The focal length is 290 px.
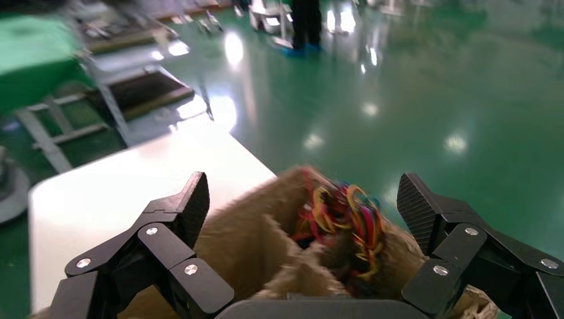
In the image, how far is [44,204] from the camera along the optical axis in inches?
30.77

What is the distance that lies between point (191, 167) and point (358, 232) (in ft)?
2.131

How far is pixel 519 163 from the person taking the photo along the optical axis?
169.8 cm

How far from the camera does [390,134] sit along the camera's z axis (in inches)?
79.78

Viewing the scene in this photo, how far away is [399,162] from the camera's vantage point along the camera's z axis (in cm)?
179.3

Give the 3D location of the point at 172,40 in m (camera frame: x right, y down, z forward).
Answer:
(-0.618, -0.681, 1.599)

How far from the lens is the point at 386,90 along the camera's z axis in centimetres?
253.3

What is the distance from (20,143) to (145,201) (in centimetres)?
225.5

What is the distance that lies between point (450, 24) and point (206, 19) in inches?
150.96

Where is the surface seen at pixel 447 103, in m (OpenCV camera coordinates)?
(1.293, -0.473, 2.286)

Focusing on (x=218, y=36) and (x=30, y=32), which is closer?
(x=30, y=32)

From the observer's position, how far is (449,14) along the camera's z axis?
4.227 metres

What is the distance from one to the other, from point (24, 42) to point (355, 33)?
11.462ft

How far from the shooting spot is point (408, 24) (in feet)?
13.003

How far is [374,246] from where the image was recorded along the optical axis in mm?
301

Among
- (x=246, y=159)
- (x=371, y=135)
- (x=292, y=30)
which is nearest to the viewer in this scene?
(x=246, y=159)

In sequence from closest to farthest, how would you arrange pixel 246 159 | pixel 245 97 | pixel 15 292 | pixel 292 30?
pixel 246 159 < pixel 15 292 < pixel 245 97 < pixel 292 30

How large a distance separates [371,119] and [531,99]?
1.296 meters

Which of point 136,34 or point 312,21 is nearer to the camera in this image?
point 136,34

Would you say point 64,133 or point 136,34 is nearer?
point 136,34

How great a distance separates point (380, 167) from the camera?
177.0 centimetres

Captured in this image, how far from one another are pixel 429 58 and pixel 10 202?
355.9 cm

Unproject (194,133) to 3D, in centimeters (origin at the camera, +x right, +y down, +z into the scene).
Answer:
(-31.0, -10.3, 100.4)
